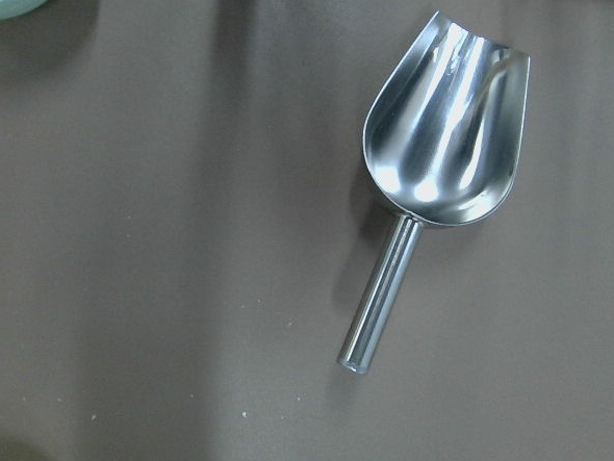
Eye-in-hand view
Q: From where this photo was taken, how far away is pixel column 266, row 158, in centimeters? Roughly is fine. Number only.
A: 32
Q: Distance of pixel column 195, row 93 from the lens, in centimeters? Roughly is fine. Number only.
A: 32
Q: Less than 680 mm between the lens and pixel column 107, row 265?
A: yes
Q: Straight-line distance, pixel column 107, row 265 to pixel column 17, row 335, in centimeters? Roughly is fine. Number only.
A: 7
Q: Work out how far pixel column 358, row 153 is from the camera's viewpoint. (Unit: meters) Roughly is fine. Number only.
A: 0.33
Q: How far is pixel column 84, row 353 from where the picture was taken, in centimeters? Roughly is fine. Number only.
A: 31
